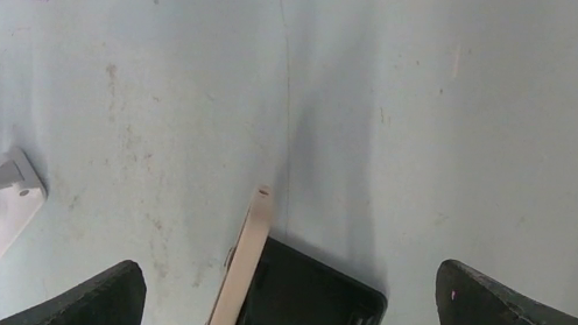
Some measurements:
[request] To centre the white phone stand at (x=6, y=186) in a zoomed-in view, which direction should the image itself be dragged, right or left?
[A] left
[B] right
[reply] B
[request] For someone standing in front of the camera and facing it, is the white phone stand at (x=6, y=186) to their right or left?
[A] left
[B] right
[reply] B
